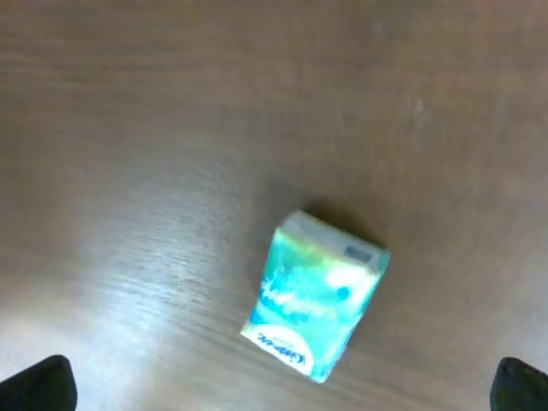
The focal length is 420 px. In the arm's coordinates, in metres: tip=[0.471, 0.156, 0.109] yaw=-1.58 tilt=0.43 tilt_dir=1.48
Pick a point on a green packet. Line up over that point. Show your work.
Green packet: pixel (326, 267)
Spot straight below the gripper: (384, 217)
Offset right in the image ≈ -0.019 m
Offset up in the image ≈ -0.017 m
Image right, in the arm's axes = (cos(yaw), sin(yaw)) = (cos(-1.58), sin(-1.58)) = (-0.009, -1.000)
Image up, in the arm's axes = (-sin(yaw), cos(yaw)) = (1.000, -0.009)
Move = offset right × image right + offset up × image up = -0.019 × (-0.009, -1.000) + (-0.017) × (1.000, -0.009) = (-0.017, 0.019) m
New position = tip + move = (0.471, 0.156) + (-0.017, 0.019) = (0.454, 0.175) m
Length of the move = √((-0.017)² + 0.019²) = 0.025 m
Lined up already (within 0.02 m)? 0.025 ≥ 0.02, so no
